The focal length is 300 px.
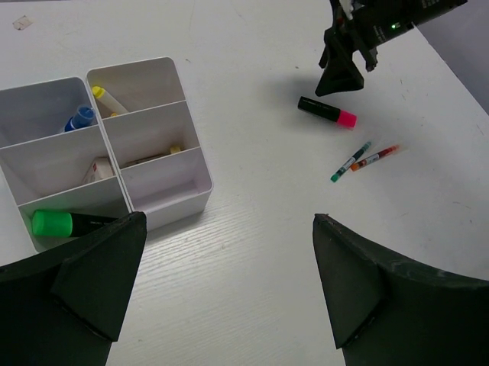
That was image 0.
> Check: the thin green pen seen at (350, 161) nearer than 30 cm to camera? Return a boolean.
false
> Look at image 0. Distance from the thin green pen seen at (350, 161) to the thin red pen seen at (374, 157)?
5.2 cm
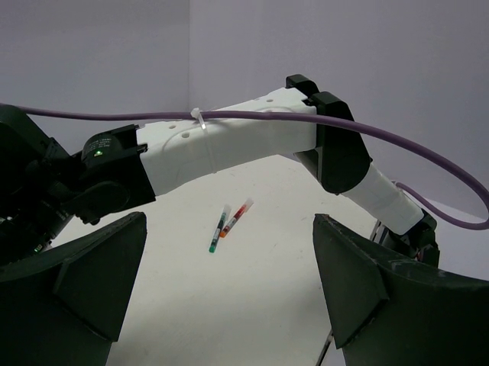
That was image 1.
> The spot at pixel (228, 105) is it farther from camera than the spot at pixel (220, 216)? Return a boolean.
true
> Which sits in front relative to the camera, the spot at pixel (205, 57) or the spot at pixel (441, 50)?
the spot at pixel (441, 50)
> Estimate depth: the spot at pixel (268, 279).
53.7 cm
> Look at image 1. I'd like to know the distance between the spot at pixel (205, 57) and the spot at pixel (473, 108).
74.9 cm
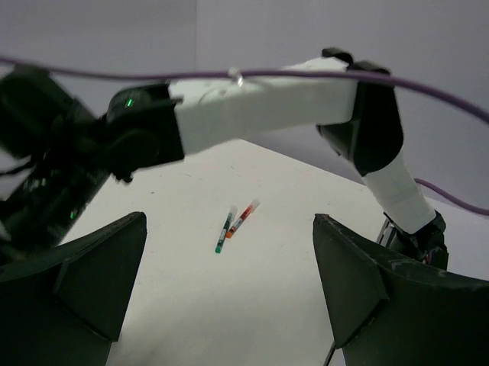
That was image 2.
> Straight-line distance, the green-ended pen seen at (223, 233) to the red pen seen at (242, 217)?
6.4 cm
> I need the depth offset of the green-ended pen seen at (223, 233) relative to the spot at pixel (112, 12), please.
-9.6 cm
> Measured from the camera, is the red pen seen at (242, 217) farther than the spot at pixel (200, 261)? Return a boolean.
true
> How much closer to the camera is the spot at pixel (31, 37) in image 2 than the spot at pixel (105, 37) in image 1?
13.7 cm
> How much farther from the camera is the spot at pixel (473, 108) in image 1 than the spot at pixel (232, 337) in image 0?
29.8 cm
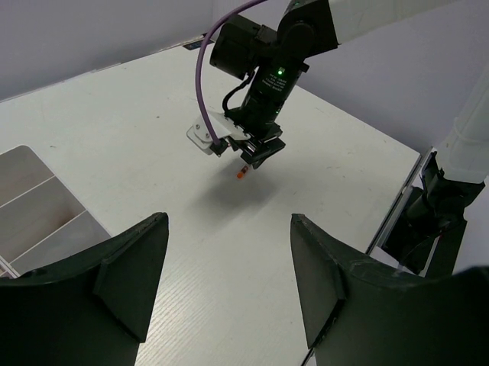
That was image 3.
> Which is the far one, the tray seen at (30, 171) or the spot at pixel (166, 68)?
the spot at pixel (166, 68)
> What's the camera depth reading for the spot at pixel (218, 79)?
77.1 cm
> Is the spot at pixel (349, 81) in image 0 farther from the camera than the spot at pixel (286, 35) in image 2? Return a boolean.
false
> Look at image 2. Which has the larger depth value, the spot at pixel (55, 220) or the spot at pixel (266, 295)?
the spot at pixel (266, 295)
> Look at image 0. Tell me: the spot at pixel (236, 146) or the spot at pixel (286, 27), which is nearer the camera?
the spot at pixel (236, 146)
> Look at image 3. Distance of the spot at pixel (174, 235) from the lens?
45.9 cm
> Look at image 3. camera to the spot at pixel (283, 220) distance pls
51.4 cm
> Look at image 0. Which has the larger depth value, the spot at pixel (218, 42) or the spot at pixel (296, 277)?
the spot at pixel (218, 42)
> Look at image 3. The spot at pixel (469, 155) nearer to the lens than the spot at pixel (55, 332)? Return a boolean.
false
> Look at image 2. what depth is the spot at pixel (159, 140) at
25.7 cm
